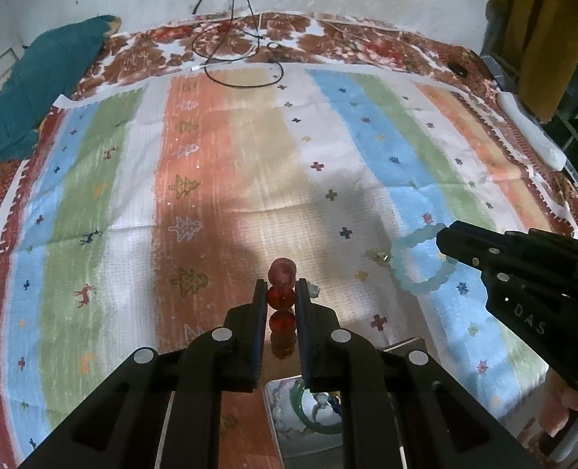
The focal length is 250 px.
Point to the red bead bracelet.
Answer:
[282, 300]

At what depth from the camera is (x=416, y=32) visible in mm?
714

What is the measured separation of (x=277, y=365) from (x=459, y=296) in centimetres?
24.6

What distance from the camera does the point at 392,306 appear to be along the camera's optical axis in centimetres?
26.4

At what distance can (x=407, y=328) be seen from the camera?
0.822 ft

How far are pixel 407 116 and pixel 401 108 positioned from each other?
1.24 inches

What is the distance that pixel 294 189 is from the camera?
0.330 meters

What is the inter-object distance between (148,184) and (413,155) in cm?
43.4

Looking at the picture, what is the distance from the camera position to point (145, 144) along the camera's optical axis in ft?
1.125

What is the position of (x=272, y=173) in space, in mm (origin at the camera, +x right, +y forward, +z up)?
(-22, 340, 84)

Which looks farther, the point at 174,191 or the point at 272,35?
the point at 272,35

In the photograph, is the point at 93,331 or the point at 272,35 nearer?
the point at 93,331

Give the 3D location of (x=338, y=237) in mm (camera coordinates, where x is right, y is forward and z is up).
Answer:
(59, 302, -4)

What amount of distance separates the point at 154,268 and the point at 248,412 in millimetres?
180

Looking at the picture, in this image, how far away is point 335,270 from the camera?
11.05 inches

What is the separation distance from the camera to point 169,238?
271 millimetres

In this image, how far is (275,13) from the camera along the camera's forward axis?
60.9cm

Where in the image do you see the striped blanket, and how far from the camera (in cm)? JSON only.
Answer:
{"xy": [202, 185], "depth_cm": 31.6}

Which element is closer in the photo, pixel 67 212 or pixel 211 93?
pixel 67 212

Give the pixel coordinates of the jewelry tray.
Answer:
[309, 461]
